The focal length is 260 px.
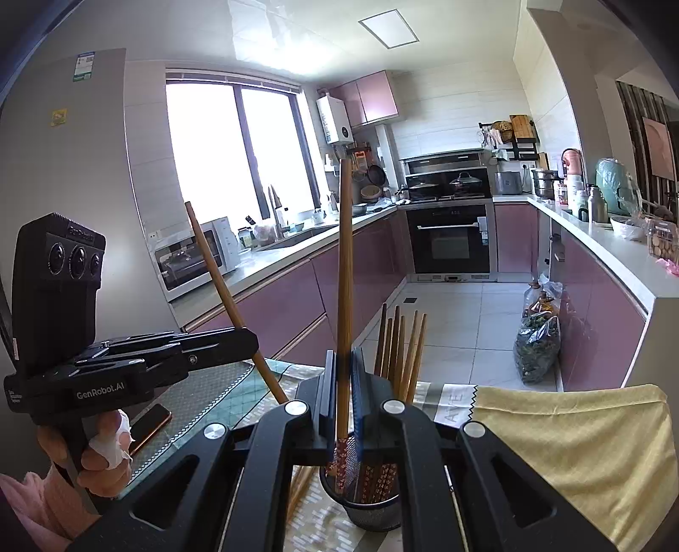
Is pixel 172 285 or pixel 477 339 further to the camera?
pixel 477 339

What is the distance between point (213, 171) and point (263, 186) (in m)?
0.471

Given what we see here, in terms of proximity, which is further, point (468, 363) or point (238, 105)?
point (238, 105)

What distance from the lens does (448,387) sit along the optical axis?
351mm

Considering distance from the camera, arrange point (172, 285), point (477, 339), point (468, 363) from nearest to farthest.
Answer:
point (172, 285)
point (468, 363)
point (477, 339)

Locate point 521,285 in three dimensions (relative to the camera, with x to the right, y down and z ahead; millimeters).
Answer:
(1634, -81, 1952)

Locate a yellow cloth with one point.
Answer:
(565,429)

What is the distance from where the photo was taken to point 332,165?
231.8cm

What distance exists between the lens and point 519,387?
104.5cm

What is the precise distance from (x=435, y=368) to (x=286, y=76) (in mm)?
2706

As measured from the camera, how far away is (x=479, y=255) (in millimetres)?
2117

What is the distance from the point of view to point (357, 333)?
1.745 metres

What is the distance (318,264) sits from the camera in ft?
4.459

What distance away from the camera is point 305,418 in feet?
0.250

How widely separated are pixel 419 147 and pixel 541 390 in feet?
8.333

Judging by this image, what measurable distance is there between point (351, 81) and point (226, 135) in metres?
1.612

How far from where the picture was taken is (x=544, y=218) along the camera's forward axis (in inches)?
51.90

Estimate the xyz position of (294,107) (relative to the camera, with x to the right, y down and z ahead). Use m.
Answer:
(-0.462, -1.852, 2.080)

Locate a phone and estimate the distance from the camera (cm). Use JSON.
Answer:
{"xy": [151, 425], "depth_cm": 37.3}
